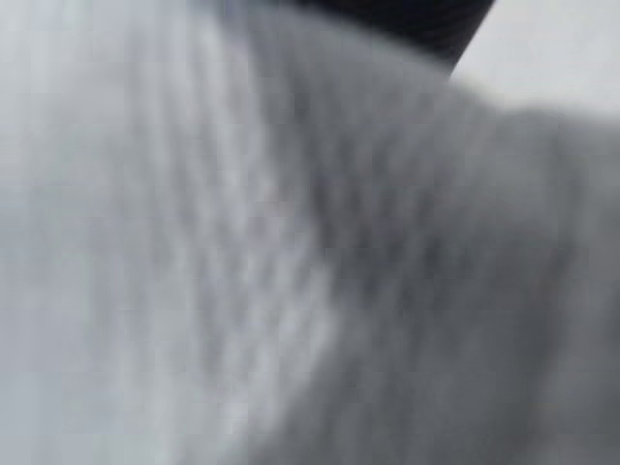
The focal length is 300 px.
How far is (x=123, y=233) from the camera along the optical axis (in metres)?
0.071

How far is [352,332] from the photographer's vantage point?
4.5cm

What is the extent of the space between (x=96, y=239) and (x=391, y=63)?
81mm

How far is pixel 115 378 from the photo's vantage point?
8.1 centimetres

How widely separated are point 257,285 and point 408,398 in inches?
1.79

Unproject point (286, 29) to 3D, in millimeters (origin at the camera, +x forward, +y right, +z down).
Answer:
(48, -1, -34)

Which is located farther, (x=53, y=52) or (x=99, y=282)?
(x=99, y=282)

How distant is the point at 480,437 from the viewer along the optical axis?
0.071 m

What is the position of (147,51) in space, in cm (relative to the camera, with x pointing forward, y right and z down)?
(6.3, -3.0, -4.0)

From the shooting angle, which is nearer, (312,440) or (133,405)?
(312,440)

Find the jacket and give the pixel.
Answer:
[290, 243]

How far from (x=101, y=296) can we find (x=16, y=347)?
24 mm

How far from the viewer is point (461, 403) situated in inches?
2.51

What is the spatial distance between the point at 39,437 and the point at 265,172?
0.263 feet

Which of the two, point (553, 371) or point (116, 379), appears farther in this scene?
point (116, 379)

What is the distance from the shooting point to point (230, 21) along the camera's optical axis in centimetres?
4.6

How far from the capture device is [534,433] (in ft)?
0.240

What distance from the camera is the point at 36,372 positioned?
78 mm
